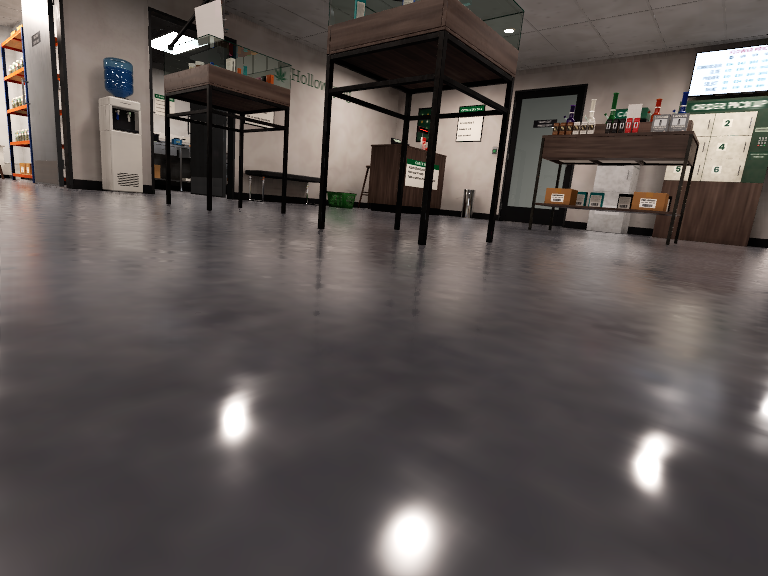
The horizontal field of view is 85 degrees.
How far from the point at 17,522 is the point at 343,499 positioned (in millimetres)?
141

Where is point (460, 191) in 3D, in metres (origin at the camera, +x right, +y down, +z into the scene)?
(1.375, -1.734, 7.592)

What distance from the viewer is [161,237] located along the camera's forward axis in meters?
1.167

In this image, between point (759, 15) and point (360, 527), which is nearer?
point (360, 527)

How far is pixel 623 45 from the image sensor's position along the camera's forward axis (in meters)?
5.429

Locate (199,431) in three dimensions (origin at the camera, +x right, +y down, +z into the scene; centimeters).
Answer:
(-11.4, 8.9, 26.1)

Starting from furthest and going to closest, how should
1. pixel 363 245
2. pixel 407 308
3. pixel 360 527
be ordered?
pixel 363 245
pixel 407 308
pixel 360 527

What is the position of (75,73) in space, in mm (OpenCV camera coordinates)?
(-3199, -2225, 4381)

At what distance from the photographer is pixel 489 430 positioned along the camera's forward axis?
0.292 meters

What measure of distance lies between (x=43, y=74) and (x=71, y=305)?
18.699 ft

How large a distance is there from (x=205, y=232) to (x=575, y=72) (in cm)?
660.1

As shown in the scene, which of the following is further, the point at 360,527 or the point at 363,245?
the point at 363,245

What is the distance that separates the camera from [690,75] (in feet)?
17.583

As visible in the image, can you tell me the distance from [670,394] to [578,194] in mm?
4412

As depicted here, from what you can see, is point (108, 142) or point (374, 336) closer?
point (374, 336)

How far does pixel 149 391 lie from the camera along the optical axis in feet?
1.002

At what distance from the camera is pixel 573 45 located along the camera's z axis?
5.565m

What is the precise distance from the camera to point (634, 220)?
19.388 ft

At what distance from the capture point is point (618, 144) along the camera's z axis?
3.676 m

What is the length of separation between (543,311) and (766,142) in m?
5.945

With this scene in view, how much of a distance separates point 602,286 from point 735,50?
20.021ft

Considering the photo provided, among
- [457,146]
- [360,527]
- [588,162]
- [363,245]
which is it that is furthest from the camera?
[457,146]

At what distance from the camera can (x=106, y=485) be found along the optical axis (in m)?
0.208
